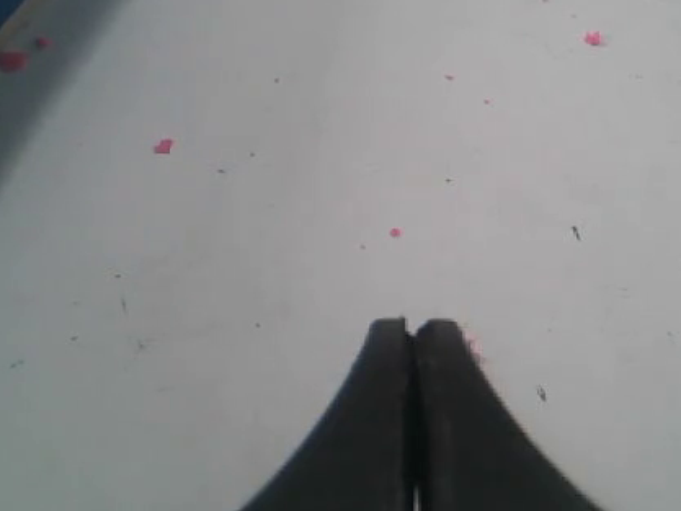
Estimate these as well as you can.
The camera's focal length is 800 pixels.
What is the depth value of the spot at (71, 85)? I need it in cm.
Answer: 33.7 centimetres
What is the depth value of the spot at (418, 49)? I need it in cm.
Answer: 37.6 centimetres
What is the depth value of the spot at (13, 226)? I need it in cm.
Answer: 29.0 centimetres
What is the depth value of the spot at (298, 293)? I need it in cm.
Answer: 28.1 centimetres
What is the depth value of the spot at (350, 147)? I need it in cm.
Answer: 32.8 centimetres
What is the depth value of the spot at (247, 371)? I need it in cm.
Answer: 26.1 centimetres
